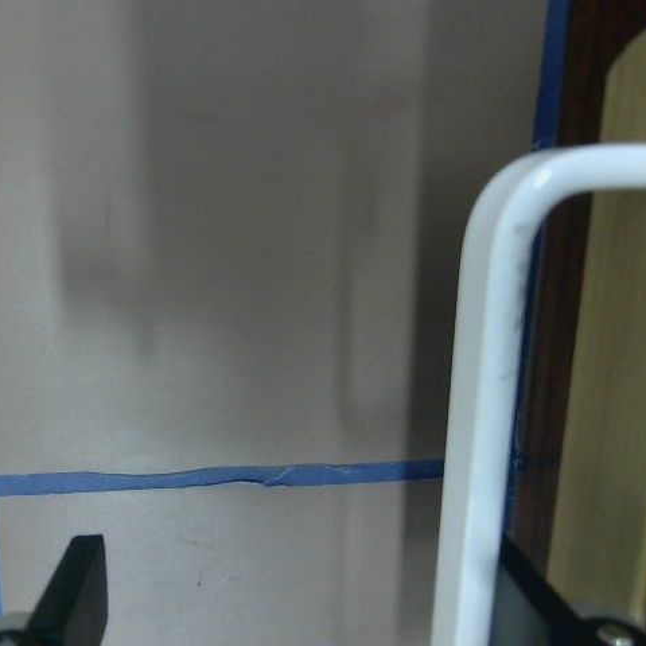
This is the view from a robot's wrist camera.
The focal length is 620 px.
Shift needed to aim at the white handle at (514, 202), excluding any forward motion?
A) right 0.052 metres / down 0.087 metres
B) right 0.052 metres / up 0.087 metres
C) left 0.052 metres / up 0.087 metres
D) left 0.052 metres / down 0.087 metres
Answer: B
